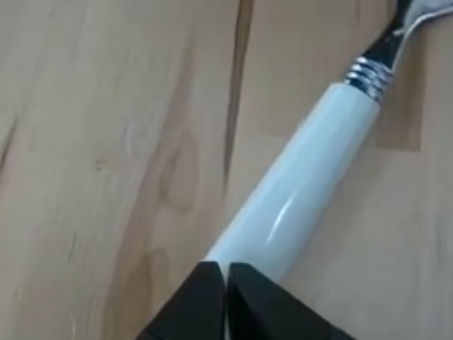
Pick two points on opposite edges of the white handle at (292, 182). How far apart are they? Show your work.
Real size ≈ 1.4 cm
Edge pixels: (271, 167), (324, 205)
Size in pixels = √((324 − 271)² + (205 − 167)²) = 65 px
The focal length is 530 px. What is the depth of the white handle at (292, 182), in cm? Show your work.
Distance = focal length × real size ÷ size in pixels = 530 × 1.4 ÷ 65 = 11.4 cm
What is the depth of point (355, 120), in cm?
12.1
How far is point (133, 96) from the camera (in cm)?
13.4
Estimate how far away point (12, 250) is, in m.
0.13
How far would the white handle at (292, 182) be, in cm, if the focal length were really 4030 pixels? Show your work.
Distance = focal length × real size ÷ size in pixels = 4030 × 1.4 ÷ 65 = 86.8 cm
